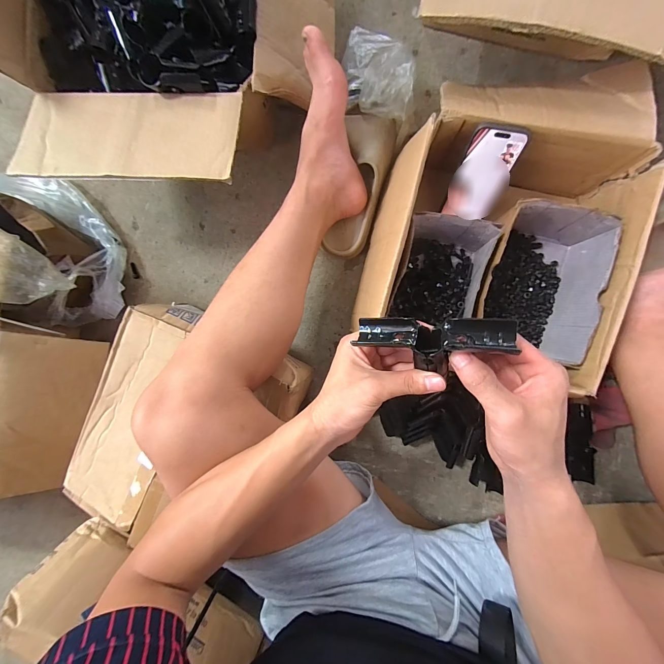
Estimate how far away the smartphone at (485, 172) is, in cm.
42.7
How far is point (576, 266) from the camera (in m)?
0.400
